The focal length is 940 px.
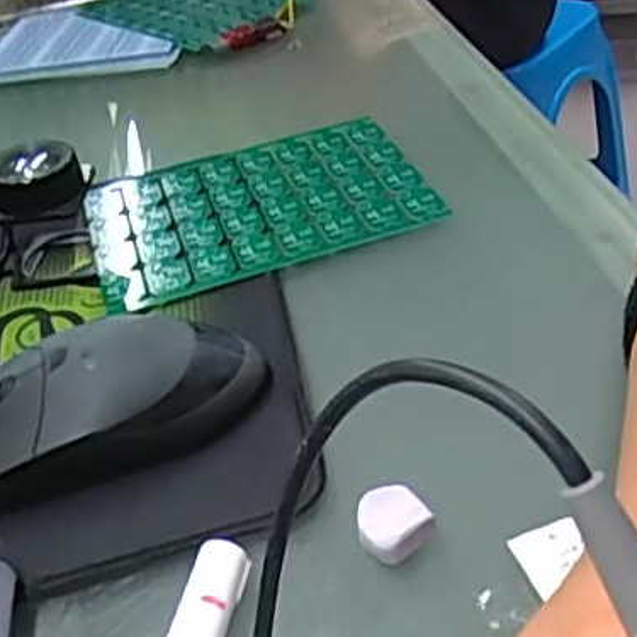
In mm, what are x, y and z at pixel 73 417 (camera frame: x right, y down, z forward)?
(-77, 31, 308)

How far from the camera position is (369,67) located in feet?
1.89

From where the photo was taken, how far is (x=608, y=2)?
5.954 feet

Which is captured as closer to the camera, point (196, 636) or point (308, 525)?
point (196, 636)

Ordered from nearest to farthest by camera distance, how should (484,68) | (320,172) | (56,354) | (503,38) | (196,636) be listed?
1. (196,636)
2. (56,354)
3. (320,172)
4. (484,68)
5. (503,38)

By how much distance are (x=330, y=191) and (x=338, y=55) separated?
19.2 centimetres

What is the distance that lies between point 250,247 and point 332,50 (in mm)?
242

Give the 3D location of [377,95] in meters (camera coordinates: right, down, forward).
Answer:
(0.034, -0.127, 0.532)

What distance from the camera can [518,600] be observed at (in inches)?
10.17

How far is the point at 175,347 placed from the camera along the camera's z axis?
1.065ft

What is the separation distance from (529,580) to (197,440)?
11.7 centimetres

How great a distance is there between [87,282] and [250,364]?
0.12 meters

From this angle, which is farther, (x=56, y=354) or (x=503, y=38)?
(x=503, y=38)

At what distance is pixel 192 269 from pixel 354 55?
0.820ft

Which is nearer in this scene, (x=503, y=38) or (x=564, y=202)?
(x=564, y=202)

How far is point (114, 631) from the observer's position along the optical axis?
277 mm

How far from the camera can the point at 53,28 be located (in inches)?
26.78

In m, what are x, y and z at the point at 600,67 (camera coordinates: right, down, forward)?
(0.401, -0.357, 1.303)

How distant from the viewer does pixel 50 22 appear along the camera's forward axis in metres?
0.68

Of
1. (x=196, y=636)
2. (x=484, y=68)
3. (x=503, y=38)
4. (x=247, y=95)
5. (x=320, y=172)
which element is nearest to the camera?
(x=196, y=636)

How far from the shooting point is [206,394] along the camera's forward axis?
0.32 meters

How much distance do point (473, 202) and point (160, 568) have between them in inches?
8.42

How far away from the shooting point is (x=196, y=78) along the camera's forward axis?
594 mm
